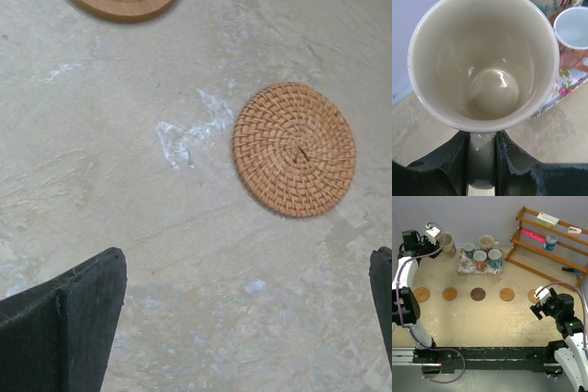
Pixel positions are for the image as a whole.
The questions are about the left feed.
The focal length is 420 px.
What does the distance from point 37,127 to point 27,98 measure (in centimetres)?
1.9

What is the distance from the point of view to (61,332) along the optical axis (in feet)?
0.337

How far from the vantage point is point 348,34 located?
0.326 meters

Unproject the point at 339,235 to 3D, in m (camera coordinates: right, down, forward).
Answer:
(0.110, 0.030, 0.306)

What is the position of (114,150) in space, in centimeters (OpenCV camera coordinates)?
(-5.1, -2.8, 27.6)

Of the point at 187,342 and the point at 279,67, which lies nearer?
the point at 187,342

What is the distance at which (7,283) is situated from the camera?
0.254 metres

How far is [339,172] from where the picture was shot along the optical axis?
30.6cm

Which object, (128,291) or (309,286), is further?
(309,286)

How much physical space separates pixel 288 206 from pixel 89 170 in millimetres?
136

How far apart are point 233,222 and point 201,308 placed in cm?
6.1

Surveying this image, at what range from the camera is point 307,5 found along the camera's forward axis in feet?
1.049

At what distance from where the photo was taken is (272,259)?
0.292 metres

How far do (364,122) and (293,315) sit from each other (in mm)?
162

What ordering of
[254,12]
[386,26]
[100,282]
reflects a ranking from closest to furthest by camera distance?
[100,282] → [254,12] → [386,26]

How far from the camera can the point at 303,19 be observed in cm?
31.8

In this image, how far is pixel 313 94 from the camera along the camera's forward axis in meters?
0.308
